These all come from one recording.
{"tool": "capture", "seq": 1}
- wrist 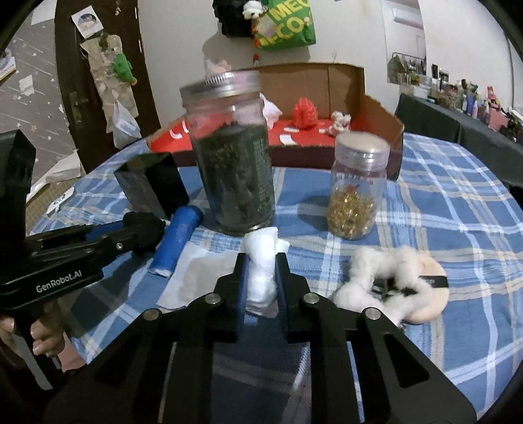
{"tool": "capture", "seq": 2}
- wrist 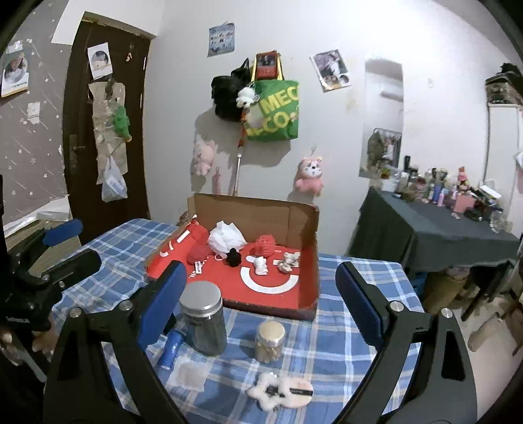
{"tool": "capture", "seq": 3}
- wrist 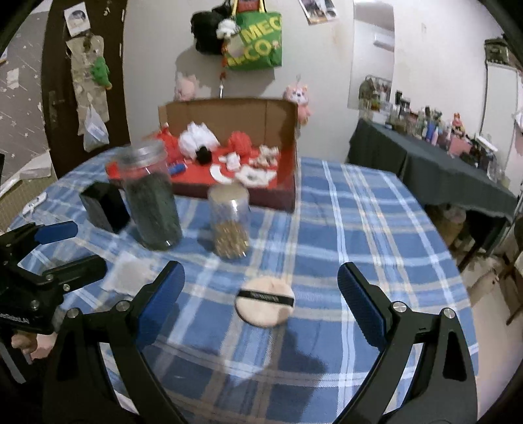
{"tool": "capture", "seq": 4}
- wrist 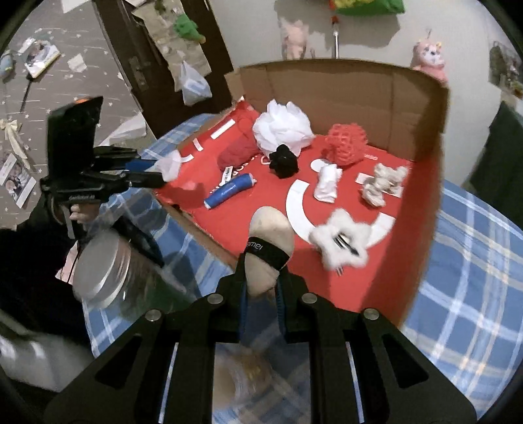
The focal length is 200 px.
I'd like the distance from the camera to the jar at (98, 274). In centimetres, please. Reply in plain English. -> Maybe 9.0 cm.
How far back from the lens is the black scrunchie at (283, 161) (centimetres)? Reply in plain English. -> Its depth is about 25.5 cm.
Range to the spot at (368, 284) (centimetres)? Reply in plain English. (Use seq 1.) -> Estimated at 10.7 cm.
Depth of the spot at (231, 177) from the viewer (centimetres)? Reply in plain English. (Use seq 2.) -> It's 145.2 cm away.
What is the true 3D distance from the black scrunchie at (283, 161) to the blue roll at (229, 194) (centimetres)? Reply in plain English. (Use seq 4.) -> Estimated: 8.7 cm.
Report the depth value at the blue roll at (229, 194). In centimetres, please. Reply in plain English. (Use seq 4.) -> Somewhere near 27.5 cm.
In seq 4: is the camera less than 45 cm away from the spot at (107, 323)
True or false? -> true
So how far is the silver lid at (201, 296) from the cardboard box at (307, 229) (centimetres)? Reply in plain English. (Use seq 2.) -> Somewhere around 37.4 cm.
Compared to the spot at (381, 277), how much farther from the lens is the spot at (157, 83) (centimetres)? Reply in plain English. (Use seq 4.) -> The gap is 85.7 cm.
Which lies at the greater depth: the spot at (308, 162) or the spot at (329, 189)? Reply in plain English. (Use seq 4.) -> the spot at (308, 162)
